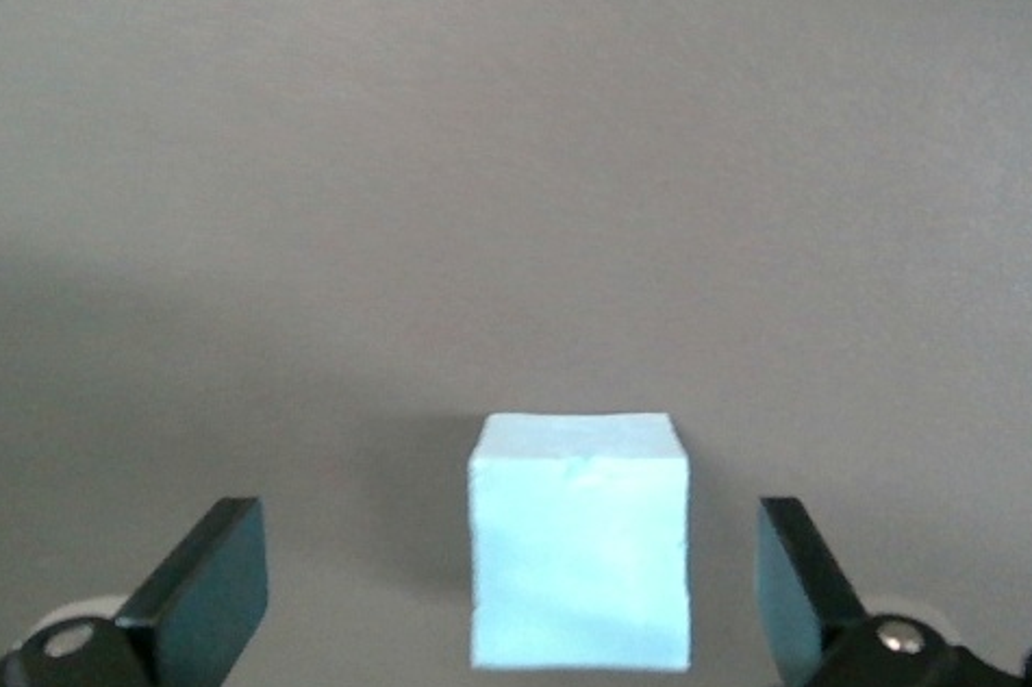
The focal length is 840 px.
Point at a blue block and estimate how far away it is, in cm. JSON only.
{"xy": [579, 498], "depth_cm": 22.8}
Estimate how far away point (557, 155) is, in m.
0.285
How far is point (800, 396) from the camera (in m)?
0.286
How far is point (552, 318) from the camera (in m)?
0.286
